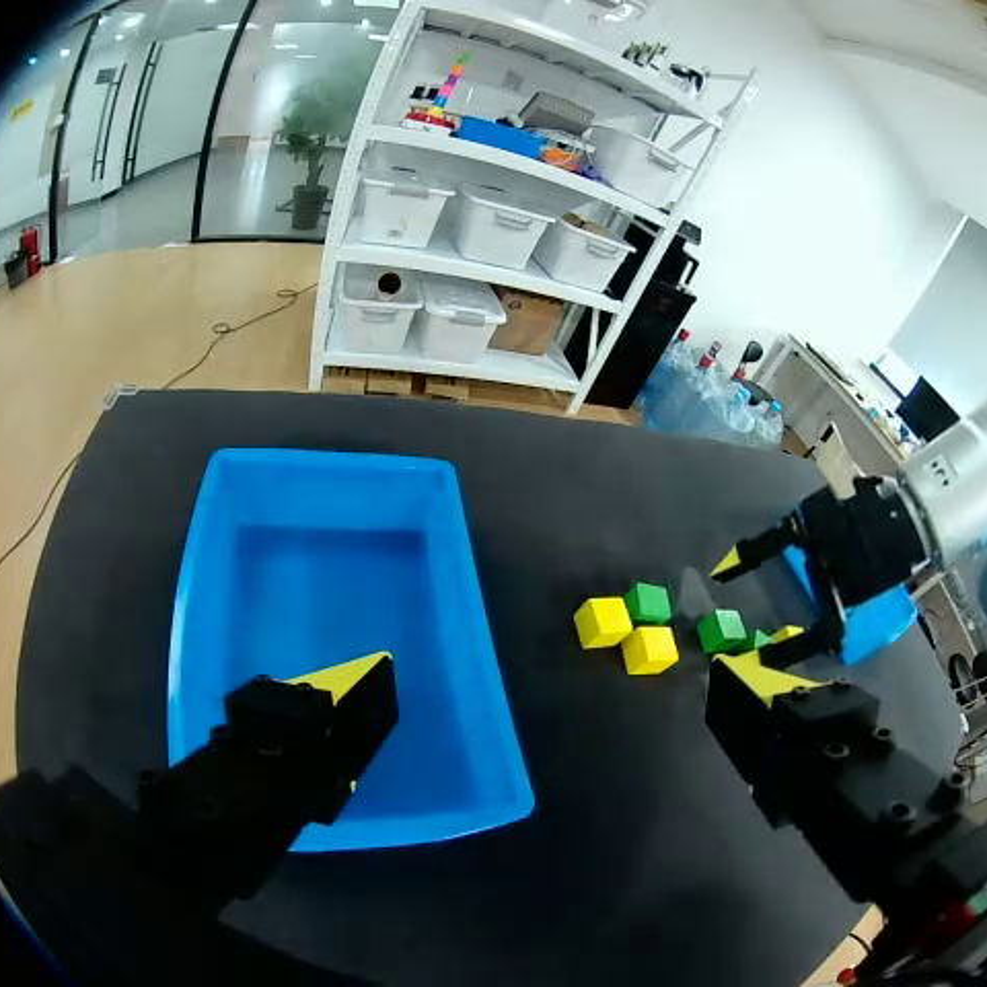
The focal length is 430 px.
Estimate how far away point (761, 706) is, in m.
0.075
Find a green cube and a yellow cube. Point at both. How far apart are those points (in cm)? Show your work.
Green cube: at (646, 601), depth: about 34.2 cm
Yellow cube: at (601, 617), depth: about 31.4 cm
Offset in the image plane: about 4.1 cm
Depth offset = 34.2 - 31.4 = 2.8 cm
Distance = sqrt(offset in the image plane^2 + depth offset^2) = sqrt(4.1^2 + 2.8^2) = 5.0 cm
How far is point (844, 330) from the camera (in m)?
2.516
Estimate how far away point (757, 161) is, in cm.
153.0
